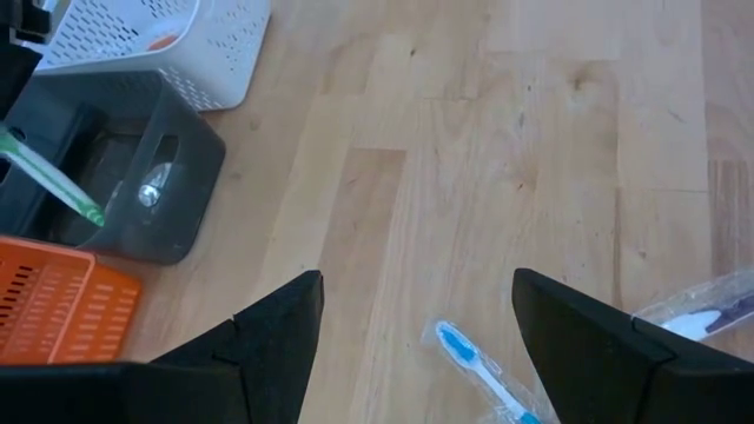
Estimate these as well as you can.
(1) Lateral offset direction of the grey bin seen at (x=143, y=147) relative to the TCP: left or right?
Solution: left
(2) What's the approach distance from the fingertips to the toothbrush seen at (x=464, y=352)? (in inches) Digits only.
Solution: 3.1
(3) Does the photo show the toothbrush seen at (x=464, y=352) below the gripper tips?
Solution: yes
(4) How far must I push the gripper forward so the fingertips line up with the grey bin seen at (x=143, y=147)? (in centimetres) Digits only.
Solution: 15.9
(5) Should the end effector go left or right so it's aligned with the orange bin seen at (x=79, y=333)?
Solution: left
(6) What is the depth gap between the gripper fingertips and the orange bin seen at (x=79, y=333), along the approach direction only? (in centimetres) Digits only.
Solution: 12.1
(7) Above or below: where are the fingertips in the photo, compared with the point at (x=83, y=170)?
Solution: below
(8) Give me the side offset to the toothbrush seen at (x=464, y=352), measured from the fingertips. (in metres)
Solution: right: 0.037
